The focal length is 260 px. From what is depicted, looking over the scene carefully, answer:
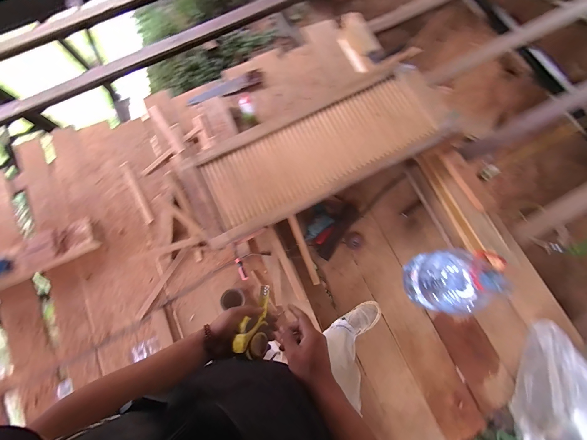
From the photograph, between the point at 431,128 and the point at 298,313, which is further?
the point at 431,128

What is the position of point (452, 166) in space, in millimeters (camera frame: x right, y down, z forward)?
(768, -261, 1244)

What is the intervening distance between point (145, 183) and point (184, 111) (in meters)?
0.478

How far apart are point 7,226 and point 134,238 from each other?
724mm

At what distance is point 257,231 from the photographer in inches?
48.85

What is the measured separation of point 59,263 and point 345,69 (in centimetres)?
182.3

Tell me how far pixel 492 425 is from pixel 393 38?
282.1cm

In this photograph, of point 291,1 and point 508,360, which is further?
point 291,1

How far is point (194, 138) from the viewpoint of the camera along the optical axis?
1468 mm

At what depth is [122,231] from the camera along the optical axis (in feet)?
4.398

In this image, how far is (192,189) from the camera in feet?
4.329

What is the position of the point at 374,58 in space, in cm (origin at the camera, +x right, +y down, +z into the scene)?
(45.0, -89.7, 143.0)

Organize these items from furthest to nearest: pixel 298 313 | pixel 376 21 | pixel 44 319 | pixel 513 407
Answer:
pixel 376 21
pixel 44 319
pixel 513 407
pixel 298 313

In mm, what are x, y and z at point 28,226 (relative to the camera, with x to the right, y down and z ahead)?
(-1452, 38, 1412)

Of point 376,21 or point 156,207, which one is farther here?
point 376,21

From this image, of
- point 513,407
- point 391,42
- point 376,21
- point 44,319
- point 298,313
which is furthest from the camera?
point 391,42

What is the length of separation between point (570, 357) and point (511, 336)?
7.61 inches

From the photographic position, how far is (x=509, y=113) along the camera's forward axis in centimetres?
214.4

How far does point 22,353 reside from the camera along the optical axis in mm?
1229

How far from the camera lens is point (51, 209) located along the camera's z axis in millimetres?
1418

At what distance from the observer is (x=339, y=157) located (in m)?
1.336

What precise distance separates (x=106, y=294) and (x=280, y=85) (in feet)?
4.853

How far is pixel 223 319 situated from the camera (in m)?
0.484
